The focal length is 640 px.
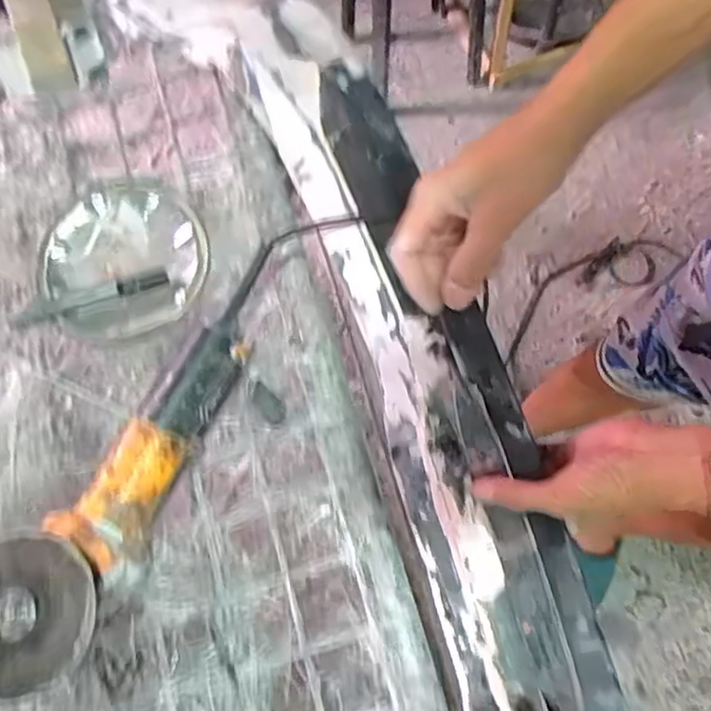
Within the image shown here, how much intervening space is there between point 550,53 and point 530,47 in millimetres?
58

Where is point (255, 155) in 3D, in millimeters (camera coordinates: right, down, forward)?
(-95, -190, 609)

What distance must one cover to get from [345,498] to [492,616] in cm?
13.7

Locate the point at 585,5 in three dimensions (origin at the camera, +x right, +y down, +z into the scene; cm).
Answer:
(58.1, -88.4, 161.7)

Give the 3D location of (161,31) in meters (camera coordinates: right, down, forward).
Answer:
(-0.192, -0.321, 0.635)

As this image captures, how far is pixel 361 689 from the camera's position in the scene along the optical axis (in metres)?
0.48

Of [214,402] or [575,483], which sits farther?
[214,402]

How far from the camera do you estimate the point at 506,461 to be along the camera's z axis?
45.6cm

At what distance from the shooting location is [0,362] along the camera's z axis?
1.851 ft

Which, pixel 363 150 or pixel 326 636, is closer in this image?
pixel 326 636

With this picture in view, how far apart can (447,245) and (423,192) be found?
0.170ft

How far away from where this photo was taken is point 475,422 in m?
0.47

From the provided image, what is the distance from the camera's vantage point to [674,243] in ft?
4.57

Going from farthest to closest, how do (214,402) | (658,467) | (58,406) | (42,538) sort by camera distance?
1. (58,406)
2. (214,402)
3. (42,538)
4. (658,467)

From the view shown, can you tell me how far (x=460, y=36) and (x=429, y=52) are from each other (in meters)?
0.09

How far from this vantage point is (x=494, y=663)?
42.4cm

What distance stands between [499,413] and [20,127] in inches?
21.58

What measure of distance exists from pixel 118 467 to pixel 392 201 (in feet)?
0.97

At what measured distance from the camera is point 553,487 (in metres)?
0.43

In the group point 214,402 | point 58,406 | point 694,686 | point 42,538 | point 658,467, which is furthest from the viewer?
point 694,686

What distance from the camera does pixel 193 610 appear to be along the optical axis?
0.50 metres

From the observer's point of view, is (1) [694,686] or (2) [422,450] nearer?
(2) [422,450]

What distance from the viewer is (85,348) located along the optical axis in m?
0.56
